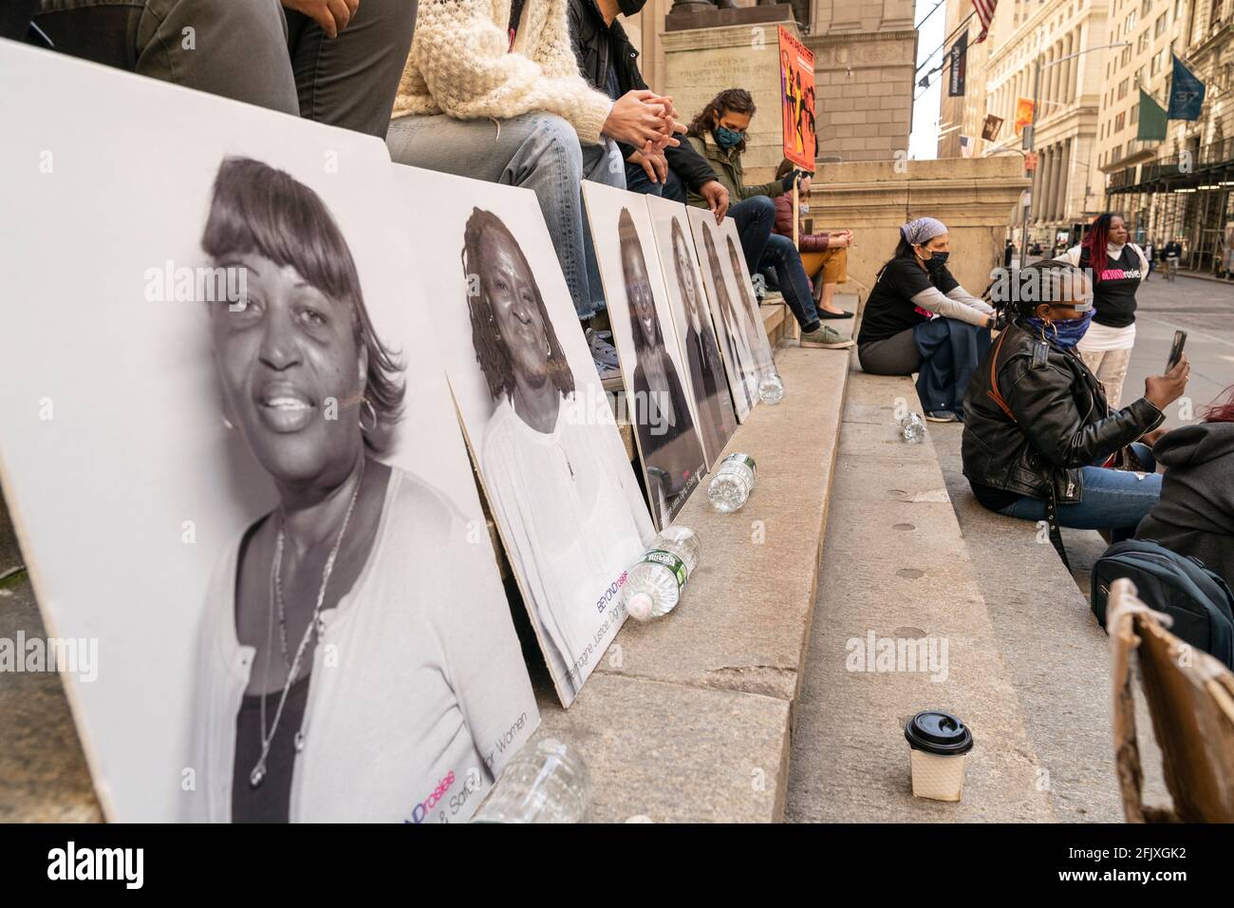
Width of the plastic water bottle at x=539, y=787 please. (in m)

0.08

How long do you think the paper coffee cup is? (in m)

0.10

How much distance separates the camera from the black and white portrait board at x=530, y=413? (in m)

1.29

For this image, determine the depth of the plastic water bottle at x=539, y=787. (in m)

1.01

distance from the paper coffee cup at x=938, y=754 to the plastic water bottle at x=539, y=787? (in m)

0.48

